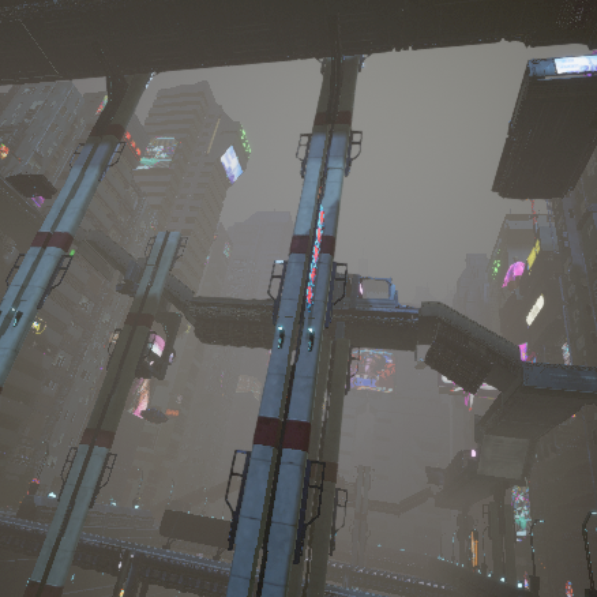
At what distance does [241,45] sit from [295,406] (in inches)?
885

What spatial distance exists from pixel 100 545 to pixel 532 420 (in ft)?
117

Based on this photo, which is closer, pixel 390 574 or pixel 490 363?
pixel 490 363

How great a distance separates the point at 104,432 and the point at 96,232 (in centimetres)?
2029

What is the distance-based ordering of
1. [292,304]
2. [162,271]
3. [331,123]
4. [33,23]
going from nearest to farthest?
[292,304] < [331,123] < [33,23] < [162,271]

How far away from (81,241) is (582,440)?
5639cm

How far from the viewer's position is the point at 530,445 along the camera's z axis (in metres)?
44.0

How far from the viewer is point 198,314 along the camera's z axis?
3548 centimetres

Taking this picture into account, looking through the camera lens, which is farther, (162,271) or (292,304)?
(162,271)

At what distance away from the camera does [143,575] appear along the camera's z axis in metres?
32.5

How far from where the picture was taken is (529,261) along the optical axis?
65.4 meters

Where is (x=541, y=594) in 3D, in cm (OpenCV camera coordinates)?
(2971, 3625, 5518)

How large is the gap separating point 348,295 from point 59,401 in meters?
42.1

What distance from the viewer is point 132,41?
27.6 meters

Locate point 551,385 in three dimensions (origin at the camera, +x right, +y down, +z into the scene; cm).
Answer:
(1585, 540, 2794)

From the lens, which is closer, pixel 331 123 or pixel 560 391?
pixel 331 123

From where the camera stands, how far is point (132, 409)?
78.2m

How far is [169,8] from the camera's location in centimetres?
2543

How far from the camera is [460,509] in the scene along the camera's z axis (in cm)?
8128

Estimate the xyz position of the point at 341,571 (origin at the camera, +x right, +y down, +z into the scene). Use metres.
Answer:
(5.28, 34.20, 55.87)

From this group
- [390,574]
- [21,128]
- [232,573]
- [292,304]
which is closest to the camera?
[232,573]

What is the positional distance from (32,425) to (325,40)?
200 feet

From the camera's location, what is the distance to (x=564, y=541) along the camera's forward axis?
1914 inches
